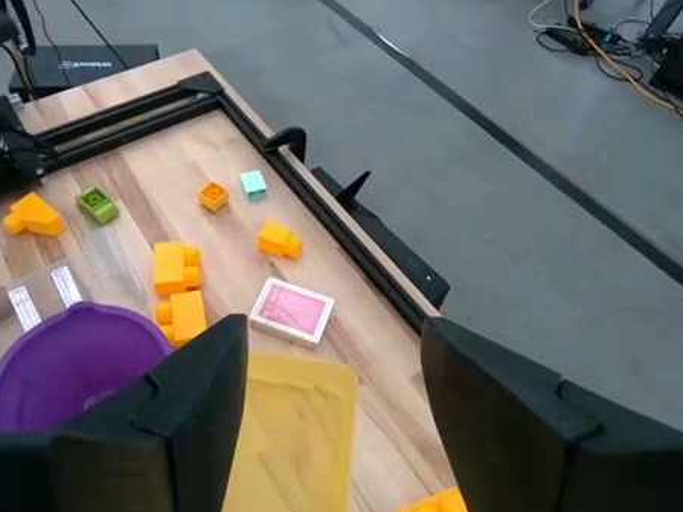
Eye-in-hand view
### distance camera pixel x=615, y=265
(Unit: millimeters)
About 1917 millimeters.

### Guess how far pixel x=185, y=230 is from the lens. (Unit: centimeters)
Estimated at 69.2 centimeters.

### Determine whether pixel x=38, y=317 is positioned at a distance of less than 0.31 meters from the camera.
no

